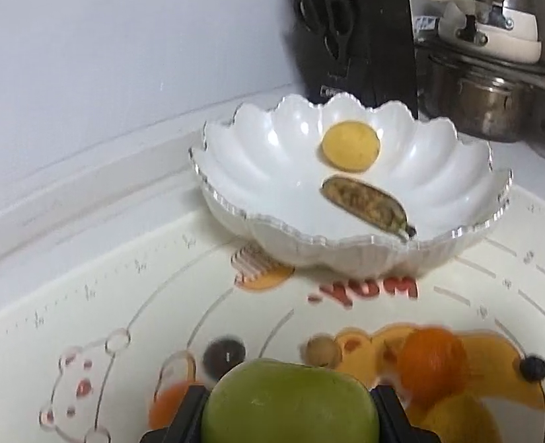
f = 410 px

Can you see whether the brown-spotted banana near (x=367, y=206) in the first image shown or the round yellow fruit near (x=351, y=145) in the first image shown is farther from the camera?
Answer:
round yellow fruit
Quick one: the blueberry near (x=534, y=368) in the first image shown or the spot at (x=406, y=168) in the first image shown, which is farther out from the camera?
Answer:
spot at (x=406, y=168) in the first image shown
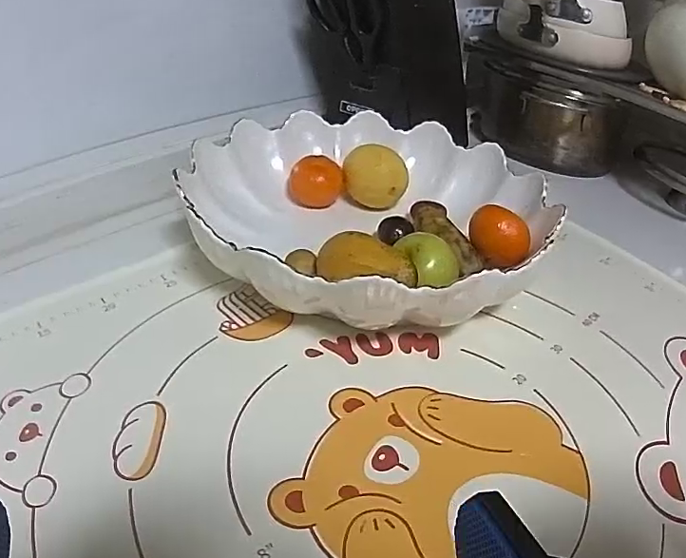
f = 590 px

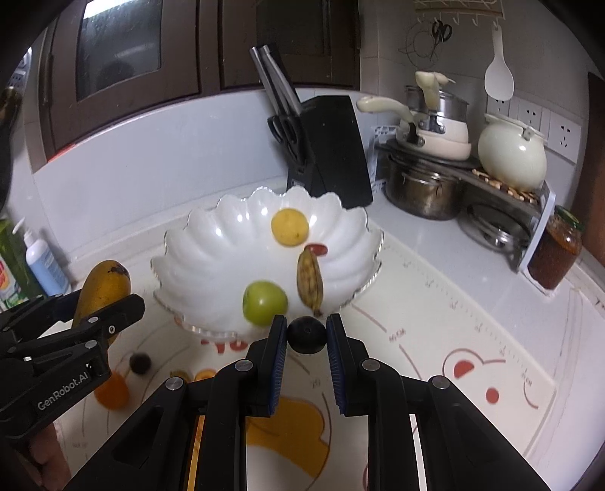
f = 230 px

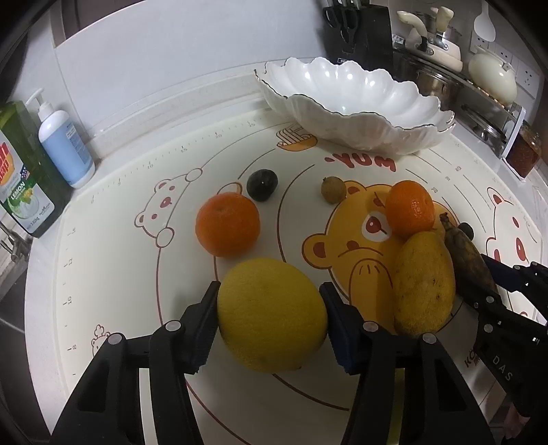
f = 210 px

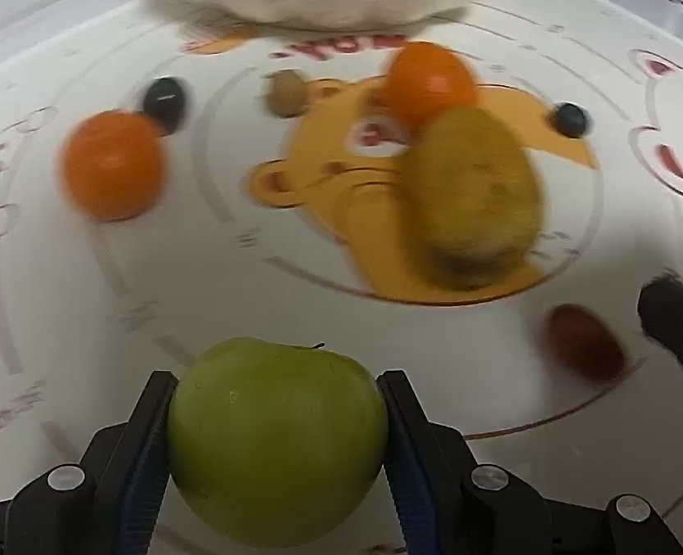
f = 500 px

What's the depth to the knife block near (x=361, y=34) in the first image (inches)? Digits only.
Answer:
16.9
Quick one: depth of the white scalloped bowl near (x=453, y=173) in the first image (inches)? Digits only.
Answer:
15.6
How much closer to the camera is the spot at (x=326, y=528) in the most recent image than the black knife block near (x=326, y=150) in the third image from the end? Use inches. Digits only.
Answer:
10.1
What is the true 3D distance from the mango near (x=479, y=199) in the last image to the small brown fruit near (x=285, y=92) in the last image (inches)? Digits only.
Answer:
4.4
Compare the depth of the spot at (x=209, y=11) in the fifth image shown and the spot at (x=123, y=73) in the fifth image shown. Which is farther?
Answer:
spot at (x=209, y=11) in the fifth image shown
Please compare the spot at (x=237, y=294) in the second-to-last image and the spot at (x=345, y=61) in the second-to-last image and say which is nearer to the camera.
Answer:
spot at (x=237, y=294) in the second-to-last image
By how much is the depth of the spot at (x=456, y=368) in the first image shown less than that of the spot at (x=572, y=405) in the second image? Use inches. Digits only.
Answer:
5.5
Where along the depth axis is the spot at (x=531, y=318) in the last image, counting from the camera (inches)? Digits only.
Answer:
6.9
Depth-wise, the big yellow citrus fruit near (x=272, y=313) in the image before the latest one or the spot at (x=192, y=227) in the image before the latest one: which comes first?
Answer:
big yellow citrus fruit near (x=272, y=313) in the image before the latest one
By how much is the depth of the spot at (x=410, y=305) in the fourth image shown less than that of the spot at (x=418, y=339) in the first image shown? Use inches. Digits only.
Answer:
4.5
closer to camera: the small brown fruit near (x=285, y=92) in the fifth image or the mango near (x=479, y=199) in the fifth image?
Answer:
mango
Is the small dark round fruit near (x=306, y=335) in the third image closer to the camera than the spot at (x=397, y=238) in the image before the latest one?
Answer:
yes
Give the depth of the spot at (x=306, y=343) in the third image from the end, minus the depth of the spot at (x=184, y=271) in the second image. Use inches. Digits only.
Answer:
-12.4
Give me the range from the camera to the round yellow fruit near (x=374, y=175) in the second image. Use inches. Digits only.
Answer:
19.0
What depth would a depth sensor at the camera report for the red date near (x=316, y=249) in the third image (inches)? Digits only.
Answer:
12.9
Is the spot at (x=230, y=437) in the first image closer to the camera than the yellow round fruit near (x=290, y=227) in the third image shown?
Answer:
yes
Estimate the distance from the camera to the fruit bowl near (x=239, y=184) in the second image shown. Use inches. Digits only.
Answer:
18.9
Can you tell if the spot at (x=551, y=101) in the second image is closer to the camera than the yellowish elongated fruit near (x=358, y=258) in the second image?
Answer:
no
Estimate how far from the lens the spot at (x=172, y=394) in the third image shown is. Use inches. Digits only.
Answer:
2.2
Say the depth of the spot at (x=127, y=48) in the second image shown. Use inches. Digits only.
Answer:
17.9
